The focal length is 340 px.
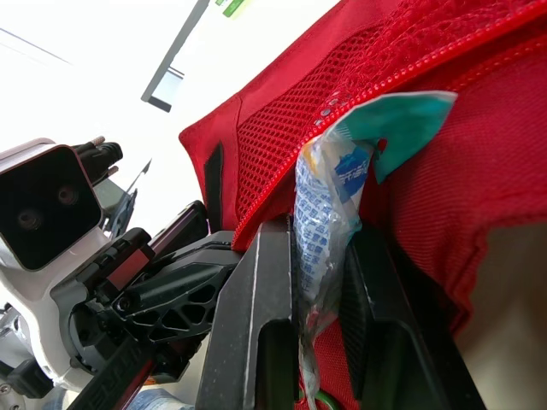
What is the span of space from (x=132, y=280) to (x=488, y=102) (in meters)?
0.125

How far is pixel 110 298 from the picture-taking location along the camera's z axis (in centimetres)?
11.9

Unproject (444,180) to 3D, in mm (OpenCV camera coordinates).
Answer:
(32, -5, 64)

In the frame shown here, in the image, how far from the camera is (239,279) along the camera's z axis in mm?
64

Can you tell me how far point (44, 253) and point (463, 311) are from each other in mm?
144

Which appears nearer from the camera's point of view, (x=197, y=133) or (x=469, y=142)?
(x=469, y=142)

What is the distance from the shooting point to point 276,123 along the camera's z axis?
0.138 meters

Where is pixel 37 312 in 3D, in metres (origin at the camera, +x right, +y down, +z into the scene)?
(-0.092, 0.041, 0.125)

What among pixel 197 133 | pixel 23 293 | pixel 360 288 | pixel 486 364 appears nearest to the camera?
pixel 360 288

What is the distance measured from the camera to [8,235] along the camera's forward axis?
4.71 inches

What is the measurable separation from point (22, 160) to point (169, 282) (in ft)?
0.248

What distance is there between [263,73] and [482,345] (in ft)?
0.486

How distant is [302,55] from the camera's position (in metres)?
0.151

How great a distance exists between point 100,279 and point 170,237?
0.123 ft

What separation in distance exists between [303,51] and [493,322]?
0.128m

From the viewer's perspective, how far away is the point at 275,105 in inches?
5.79

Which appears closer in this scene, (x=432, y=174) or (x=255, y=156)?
(x=432, y=174)

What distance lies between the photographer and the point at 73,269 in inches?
5.34

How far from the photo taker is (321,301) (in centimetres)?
7.0

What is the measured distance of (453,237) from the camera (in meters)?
0.062

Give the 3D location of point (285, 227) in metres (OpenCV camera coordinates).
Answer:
(0.002, 0.005, 0.074)

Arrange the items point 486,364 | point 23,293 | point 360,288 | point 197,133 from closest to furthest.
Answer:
point 360,288, point 486,364, point 23,293, point 197,133

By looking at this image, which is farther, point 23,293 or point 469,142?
point 23,293
